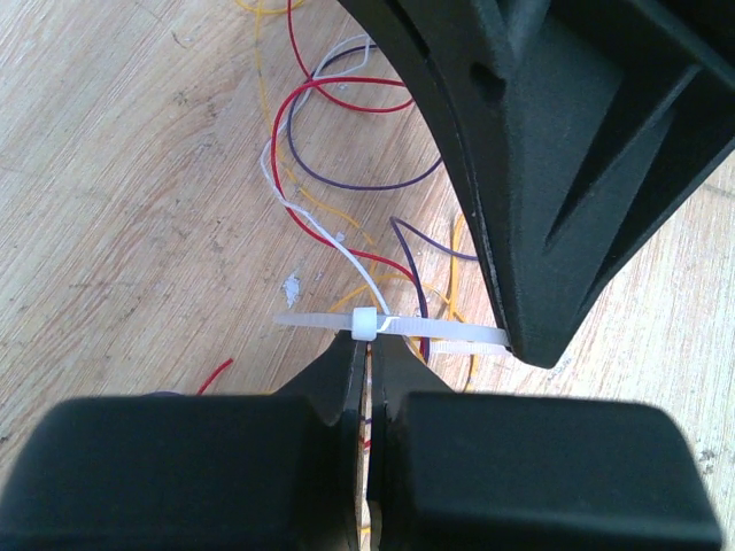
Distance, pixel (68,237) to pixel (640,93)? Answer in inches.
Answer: That's roughly 9.8 in.
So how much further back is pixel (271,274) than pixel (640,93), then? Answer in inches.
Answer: Roughly 4.9 in farther from the camera.
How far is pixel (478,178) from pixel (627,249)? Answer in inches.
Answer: They're about 1.8 in apart.
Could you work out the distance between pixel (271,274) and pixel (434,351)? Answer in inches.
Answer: ~3.4 in
